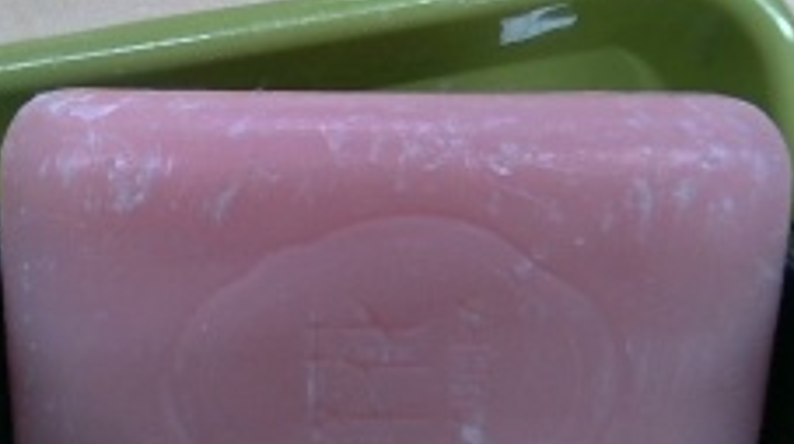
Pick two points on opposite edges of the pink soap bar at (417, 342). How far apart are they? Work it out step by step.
Actual size ≈ 7.2 cm
Endpoints: (12, 342), (767, 342)
Size in pixels = 767 - 12 = 755 px
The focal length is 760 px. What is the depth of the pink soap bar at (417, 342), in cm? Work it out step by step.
Distance from the camera = focal length * actual size / size in pixels = 760 * 7.2 / 755 = 7.2 cm
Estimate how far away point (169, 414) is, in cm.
7.2
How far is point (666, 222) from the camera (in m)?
0.066
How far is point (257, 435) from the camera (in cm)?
7.2
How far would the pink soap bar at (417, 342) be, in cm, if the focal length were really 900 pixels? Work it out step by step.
Distance from the camera = focal length * actual size / size in pixels = 900 * 7.2 / 755 = 8.6 cm
